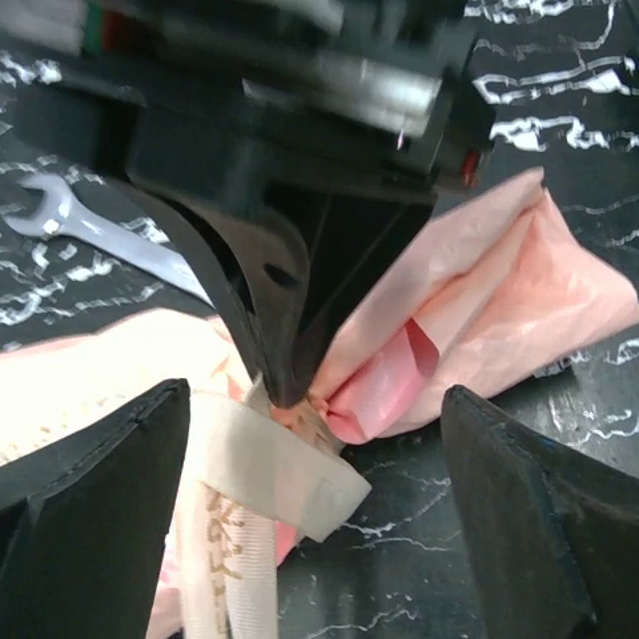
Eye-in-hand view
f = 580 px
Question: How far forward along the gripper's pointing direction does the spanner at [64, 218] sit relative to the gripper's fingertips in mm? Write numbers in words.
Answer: Two hundred seventeen millimetres

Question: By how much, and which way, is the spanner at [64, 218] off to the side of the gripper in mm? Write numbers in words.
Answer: Left: one hundred seventy millimetres

